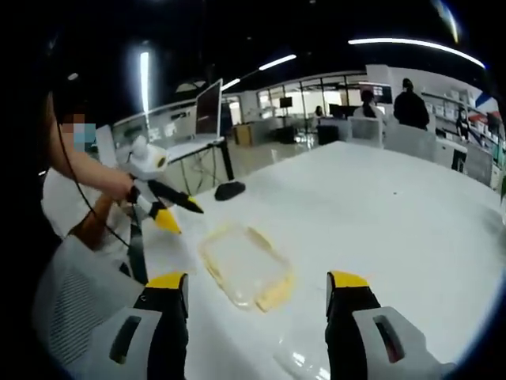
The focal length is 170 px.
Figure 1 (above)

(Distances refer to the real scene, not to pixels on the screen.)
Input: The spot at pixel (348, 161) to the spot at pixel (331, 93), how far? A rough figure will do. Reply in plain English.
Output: In the real scene, the spot at pixel (348, 161) and the spot at pixel (331, 93) are separated by 17 feet, point to point.
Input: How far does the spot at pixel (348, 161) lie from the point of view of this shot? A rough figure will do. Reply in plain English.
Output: The spot at pixel (348, 161) has a depth from the camera of 2 feet.
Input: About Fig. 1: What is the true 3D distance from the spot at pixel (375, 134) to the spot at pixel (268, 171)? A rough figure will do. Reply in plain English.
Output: The straight-line distance between the spot at pixel (375, 134) and the spot at pixel (268, 171) is 6 feet.
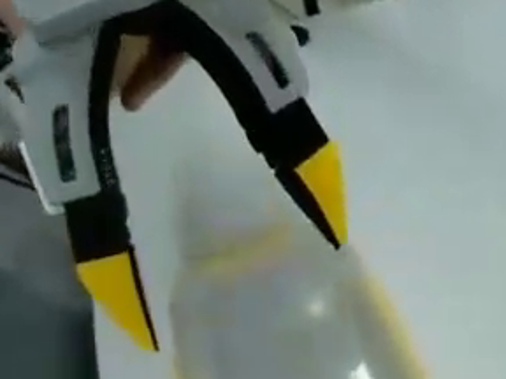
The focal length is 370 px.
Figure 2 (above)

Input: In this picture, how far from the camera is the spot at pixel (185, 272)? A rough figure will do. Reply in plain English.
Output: From the lens, the spot at pixel (185, 272) is about 1 foot away.
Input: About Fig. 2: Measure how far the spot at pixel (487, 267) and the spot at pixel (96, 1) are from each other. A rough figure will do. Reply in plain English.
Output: Measured point to point, the spot at pixel (487, 267) and the spot at pixel (96, 1) are 1 foot apart.
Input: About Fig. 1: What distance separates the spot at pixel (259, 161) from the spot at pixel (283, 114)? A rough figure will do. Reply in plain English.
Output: The spot at pixel (259, 161) and the spot at pixel (283, 114) sit about 8 feet from each other.
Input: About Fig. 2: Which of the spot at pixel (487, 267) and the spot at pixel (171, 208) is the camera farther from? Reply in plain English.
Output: For the spot at pixel (487, 267) versus the spot at pixel (171, 208), the deeper object is the spot at pixel (171, 208).
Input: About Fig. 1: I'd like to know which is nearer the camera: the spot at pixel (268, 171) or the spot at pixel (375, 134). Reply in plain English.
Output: The nearer to the camera, of the spot at pixel (268, 171) and the spot at pixel (375, 134), is the spot at pixel (268, 171).
